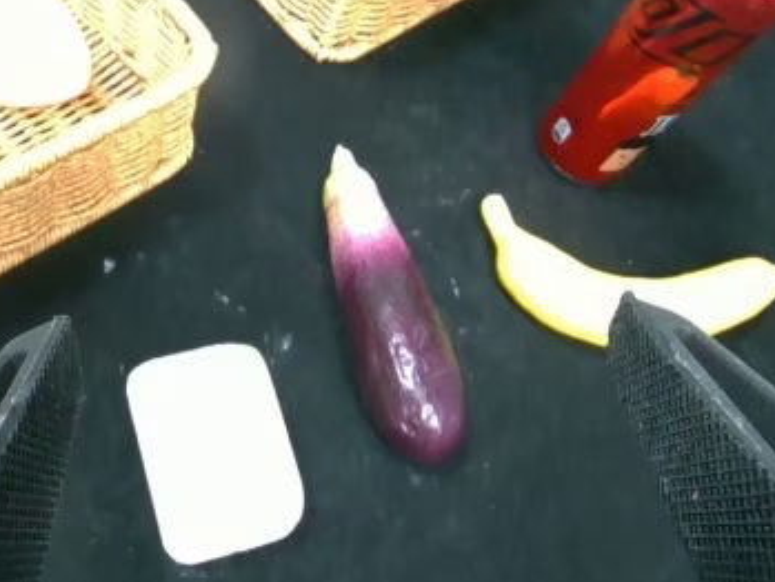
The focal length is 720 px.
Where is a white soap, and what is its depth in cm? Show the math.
Position in the image: (207, 420)
Endpoints: (192, 352), (241, 550)
Size in pixels = √((241 − 192)² + (550 − 352)²) = 204 px
Physical size ≈ 8.5 cm
Distance from the camera = focal length × physical size ÷ size in pixels = 720 × 8.5 ÷ 204 = 30.0 cm
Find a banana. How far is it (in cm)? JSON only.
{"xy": [562, 292], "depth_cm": 36.4}
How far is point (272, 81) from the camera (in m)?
0.402
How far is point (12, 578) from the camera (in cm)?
9.2
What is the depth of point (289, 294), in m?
0.353
